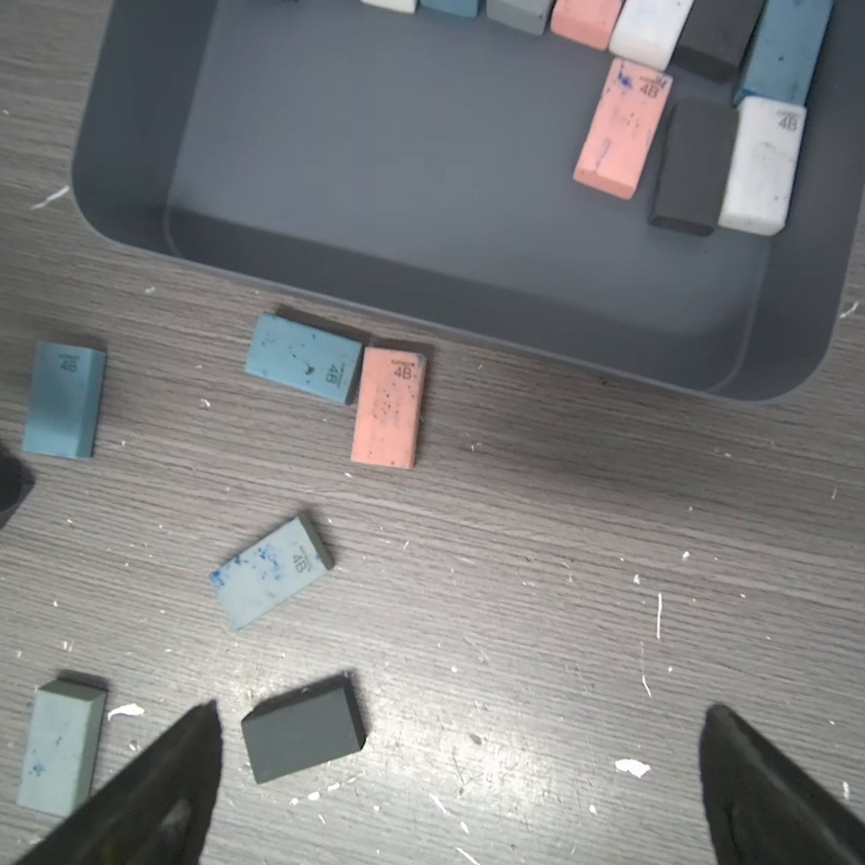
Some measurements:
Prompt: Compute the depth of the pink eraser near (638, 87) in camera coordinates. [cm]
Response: Around 19.4 cm.

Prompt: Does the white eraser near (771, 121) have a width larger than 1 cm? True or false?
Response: True.

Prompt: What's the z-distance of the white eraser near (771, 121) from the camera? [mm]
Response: Around 192 mm.

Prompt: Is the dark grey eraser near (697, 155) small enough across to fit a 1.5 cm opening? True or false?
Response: False.

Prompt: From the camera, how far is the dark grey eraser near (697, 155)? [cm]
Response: Around 19.3 cm.

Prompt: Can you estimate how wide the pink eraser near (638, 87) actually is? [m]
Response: Around 0.024 m.

